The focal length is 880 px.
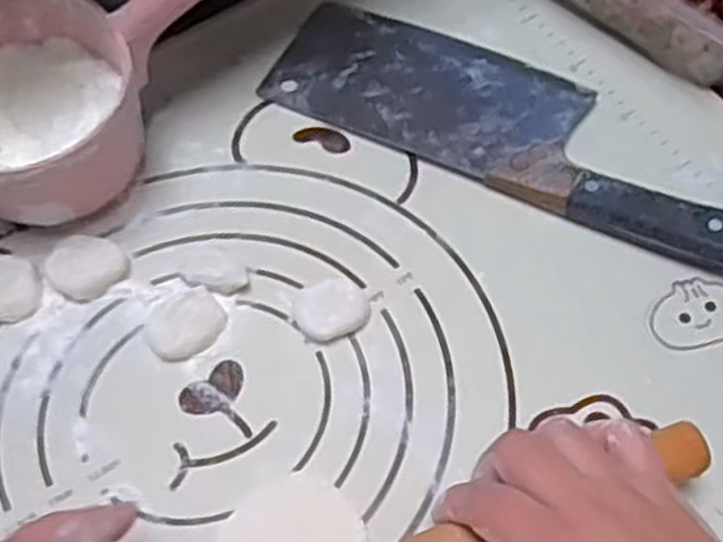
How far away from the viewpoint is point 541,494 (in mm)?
335

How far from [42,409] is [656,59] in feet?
1.306

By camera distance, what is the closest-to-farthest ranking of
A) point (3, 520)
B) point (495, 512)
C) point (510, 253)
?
point (495, 512), point (3, 520), point (510, 253)

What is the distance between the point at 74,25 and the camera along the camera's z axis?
1.694ft

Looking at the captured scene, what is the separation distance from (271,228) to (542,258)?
0.150 m

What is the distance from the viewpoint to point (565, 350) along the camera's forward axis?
0.444 metres

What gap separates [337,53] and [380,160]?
0.083m

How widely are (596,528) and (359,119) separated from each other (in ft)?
0.950

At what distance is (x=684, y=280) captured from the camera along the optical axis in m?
0.460

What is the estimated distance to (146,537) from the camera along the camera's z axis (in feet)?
1.337

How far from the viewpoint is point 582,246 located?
1.541 feet

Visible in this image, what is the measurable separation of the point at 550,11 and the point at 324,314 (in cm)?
25.4

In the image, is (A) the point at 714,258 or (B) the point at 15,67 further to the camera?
(B) the point at 15,67

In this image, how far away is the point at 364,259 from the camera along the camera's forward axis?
1.576 ft

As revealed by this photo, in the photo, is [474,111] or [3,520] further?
[474,111]

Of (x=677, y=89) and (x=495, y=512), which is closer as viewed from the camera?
(x=495, y=512)

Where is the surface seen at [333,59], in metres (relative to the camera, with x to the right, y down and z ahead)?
(-0.015, -0.125, 0.552)

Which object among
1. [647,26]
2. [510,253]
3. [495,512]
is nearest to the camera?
[495,512]

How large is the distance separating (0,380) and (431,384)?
0.217m

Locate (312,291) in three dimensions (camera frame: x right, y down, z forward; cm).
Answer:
(-2.4, 1.1, 45.7)

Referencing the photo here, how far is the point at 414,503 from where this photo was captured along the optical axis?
0.407m

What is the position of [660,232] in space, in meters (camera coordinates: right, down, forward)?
(0.158, -0.020, 0.455)

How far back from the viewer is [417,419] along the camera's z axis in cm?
43.0
